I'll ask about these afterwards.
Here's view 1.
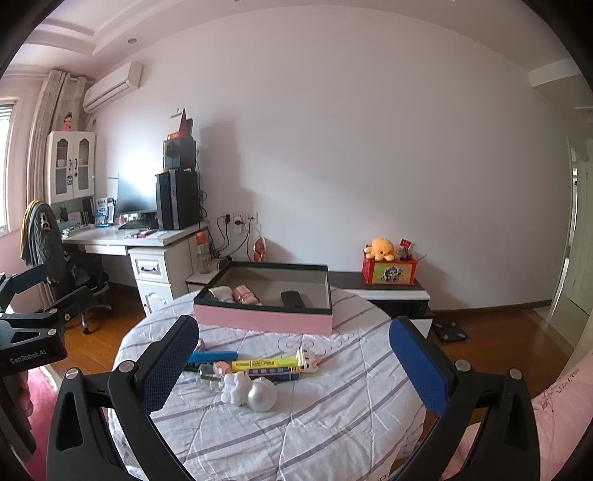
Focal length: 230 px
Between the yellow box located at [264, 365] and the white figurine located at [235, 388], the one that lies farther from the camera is the yellow box.
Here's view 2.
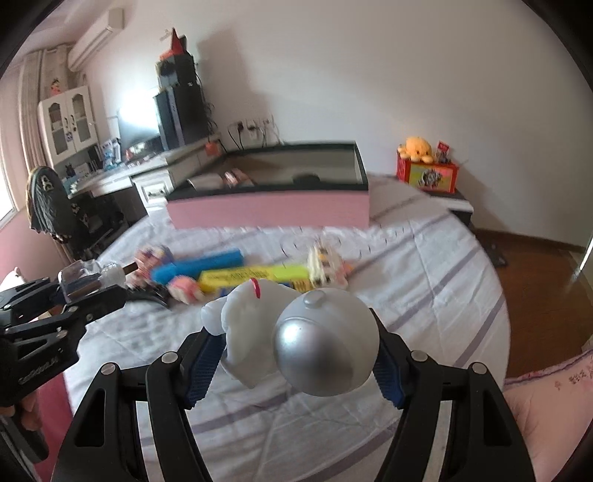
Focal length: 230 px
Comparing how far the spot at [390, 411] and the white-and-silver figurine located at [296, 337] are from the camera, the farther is the spot at [390, 411].
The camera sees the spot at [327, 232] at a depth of 260 mm.
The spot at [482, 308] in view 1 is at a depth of 1474 mm.
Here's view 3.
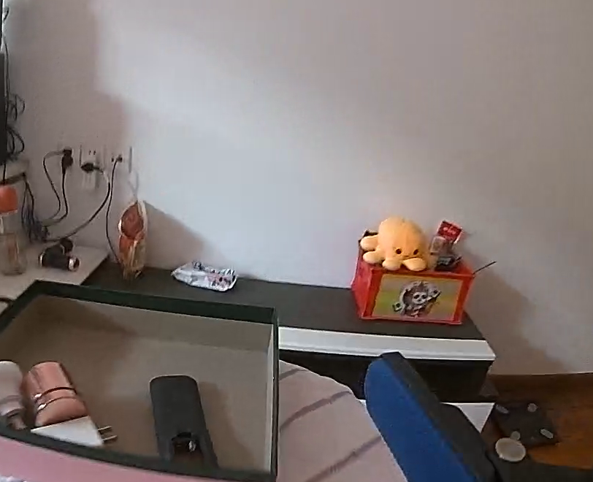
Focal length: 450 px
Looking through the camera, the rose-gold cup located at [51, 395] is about 300 mm away.
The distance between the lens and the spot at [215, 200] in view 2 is 274 mm.
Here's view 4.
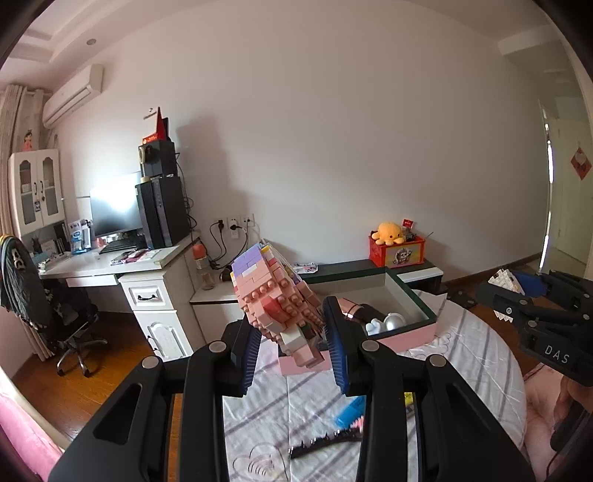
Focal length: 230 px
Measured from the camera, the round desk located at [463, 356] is 271 mm away.
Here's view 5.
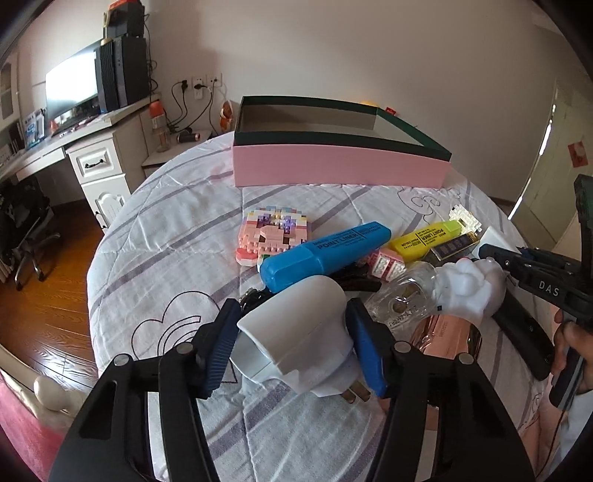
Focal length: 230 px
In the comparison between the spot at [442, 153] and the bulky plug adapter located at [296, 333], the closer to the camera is the bulky plug adapter located at [296, 333].
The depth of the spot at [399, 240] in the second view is 230 mm.
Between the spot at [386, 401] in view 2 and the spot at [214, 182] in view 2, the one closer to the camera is the spot at [386, 401] in view 2.
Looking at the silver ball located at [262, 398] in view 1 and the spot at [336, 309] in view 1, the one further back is the spot at [336, 309] in view 1.
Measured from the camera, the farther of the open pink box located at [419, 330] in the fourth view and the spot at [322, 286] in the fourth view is the spot at [322, 286] in the fourth view.
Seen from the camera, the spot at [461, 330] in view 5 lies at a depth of 90 mm.
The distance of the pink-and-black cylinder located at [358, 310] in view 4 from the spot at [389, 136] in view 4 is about 1295 mm.
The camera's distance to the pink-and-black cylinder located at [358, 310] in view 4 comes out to 405 mm.
